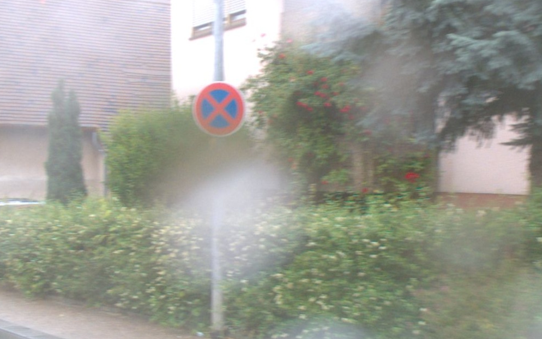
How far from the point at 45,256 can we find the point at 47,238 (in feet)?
0.99

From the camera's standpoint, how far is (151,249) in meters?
11.6

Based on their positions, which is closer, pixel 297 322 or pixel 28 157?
pixel 297 322

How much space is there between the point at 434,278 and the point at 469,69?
2.58 meters

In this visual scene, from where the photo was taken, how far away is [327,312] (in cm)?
828

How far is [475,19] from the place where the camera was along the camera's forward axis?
33.4 feet

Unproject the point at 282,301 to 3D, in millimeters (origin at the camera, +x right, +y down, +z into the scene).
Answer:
(116, 1302, 9093)

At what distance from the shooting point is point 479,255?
744 centimetres

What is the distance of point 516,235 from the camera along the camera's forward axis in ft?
24.5

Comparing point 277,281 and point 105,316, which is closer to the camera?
point 277,281

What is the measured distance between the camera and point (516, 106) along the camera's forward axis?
1035cm

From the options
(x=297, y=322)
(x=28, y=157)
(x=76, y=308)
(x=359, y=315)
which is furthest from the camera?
(x=28, y=157)

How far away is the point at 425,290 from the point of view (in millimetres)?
7236

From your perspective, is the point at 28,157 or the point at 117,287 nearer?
the point at 117,287

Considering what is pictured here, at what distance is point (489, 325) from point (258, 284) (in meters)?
3.29

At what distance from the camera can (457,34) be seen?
9125mm

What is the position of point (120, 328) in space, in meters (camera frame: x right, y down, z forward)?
(-1.92, 1.94, 11.27)

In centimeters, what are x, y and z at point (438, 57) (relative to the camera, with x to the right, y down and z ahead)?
(180, -114, 943)

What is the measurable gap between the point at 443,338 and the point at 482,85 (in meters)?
2.96

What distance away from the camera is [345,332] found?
829 cm

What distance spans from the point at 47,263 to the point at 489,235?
922 centimetres

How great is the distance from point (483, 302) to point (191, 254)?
4.50 metres

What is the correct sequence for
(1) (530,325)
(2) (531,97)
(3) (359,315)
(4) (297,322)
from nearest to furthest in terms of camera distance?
(1) (530,325) < (3) (359,315) < (4) (297,322) < (2) (531,97)
